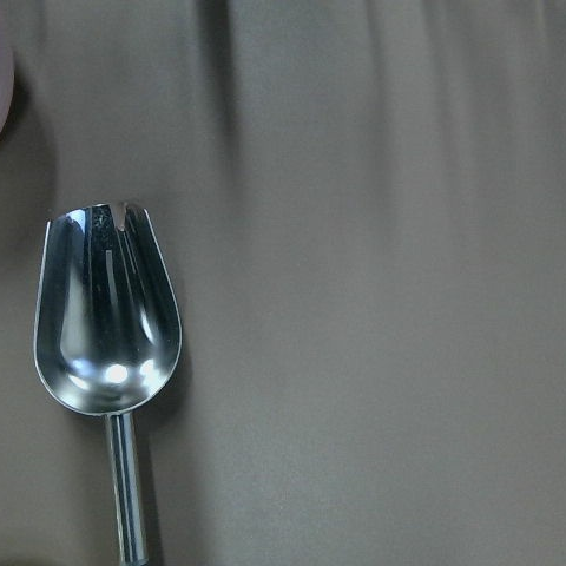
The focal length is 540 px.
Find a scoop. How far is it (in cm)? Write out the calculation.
Position in the image: (106, 323)
Edges: (40, 376), (161, 387)
Size in pixels = √((161 - 40)² + (387 - 376)²) = 121 px
Physical size ≈ 7.9 cm
Distance from the camera = focal length · physical size / size in pixels = 540 · 7.9 / 121 = 35.3 cm
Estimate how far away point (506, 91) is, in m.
0.398
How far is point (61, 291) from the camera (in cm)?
37.1
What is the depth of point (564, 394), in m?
0.395
